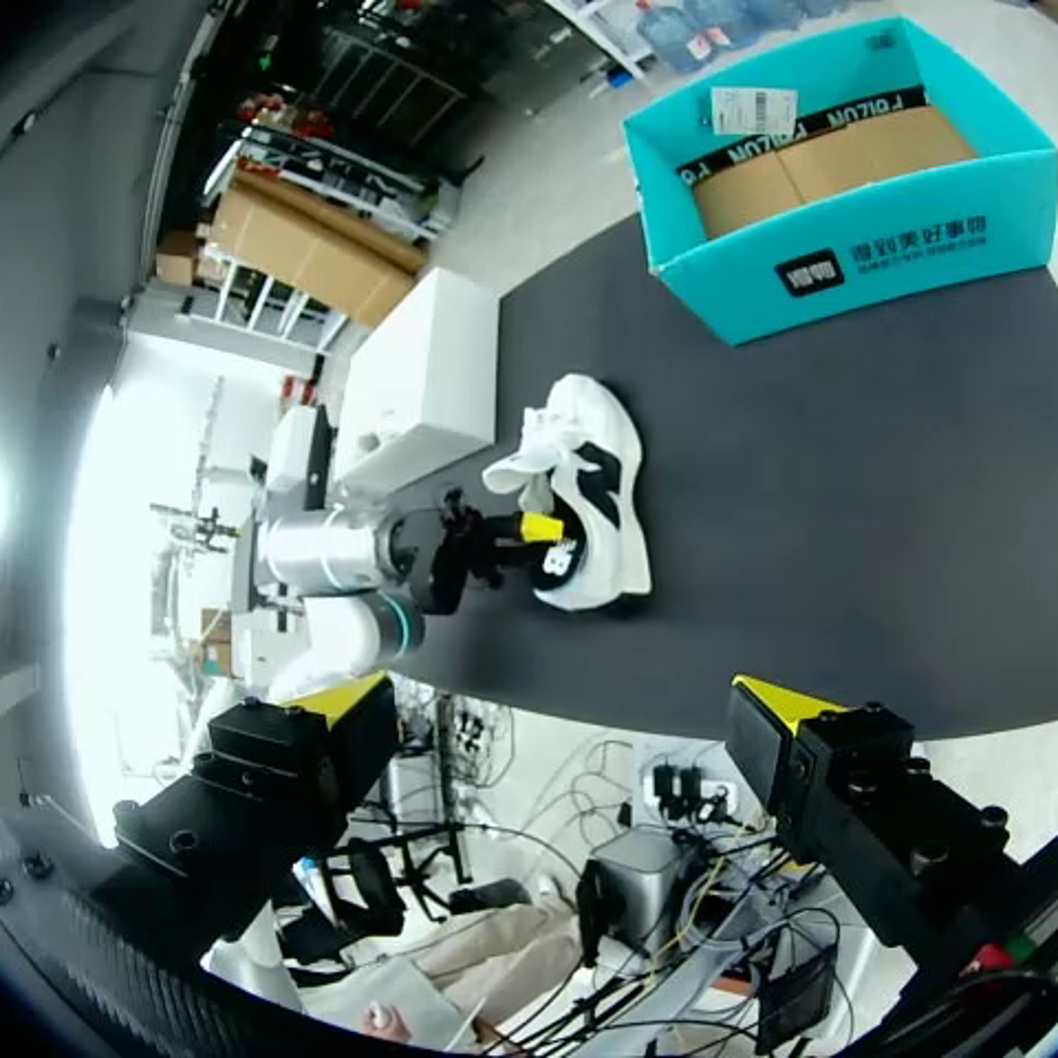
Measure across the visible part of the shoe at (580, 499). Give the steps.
Actual span ≈ 22.5 cm
Opposite edges: (539, 411), (625, 594)
Span in the image = √((625 − 539)² + (594 − 411)²) = 202 px
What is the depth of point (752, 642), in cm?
41.3
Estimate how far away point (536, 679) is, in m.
0.605
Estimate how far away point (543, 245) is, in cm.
217.4
